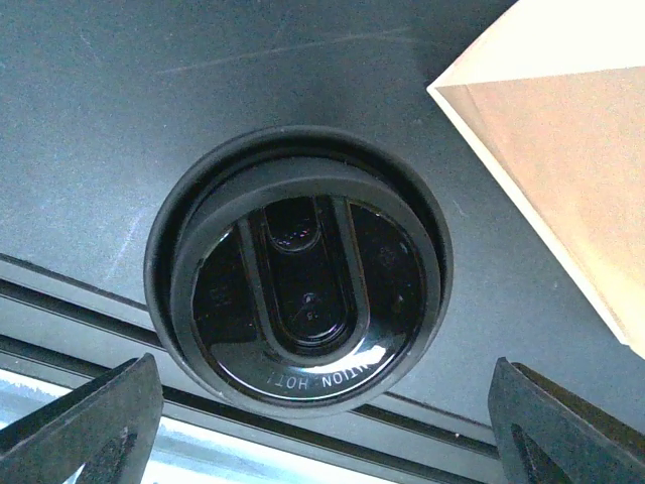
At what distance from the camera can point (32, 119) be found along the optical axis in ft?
0.575

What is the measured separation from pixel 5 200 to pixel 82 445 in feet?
0.549

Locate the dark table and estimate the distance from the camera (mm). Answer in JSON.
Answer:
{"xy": [151, 81], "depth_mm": 179}

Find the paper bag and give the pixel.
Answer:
[564,151]

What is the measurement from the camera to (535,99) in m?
0.118

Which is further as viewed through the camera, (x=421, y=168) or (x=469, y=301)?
(x=469, y=301)

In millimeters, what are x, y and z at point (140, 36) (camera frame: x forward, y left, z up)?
(173, 81, 92)

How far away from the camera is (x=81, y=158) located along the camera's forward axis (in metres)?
0.182

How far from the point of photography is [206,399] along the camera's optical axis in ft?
0.742

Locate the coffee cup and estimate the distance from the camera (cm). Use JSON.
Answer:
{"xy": [302, 277], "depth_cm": 10.6}

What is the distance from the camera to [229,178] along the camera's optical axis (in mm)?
101

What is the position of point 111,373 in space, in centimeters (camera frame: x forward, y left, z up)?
(8.0, 4.3, -2.6)

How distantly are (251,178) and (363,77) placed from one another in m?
0.122

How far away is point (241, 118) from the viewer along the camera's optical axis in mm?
189

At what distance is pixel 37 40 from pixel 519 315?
285 mm

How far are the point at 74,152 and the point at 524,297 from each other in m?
0.255

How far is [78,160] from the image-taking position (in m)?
0.182

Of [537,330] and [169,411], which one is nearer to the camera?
[169,411]

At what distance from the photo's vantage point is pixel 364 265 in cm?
10.4

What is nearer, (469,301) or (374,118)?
(374,118)
